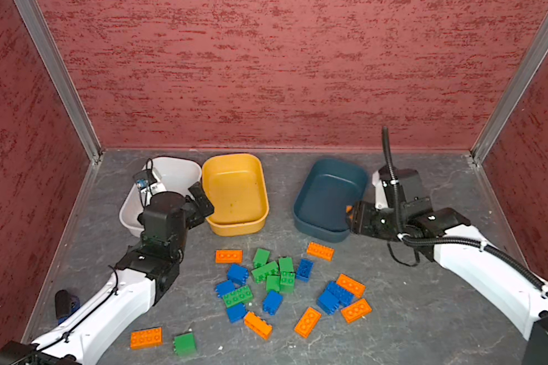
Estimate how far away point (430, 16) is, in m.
0.94
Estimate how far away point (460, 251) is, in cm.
56.8
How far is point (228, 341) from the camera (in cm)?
87.0
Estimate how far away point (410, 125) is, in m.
1.19
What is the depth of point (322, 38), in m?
0.97
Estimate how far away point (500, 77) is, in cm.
107.8
